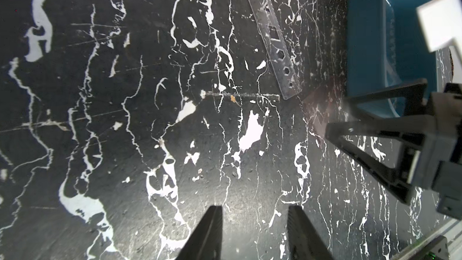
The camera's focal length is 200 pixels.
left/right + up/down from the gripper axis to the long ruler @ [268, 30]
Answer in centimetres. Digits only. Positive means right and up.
[1, 6]
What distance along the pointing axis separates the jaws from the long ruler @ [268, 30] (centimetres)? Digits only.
19
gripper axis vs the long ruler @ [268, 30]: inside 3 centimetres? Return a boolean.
false
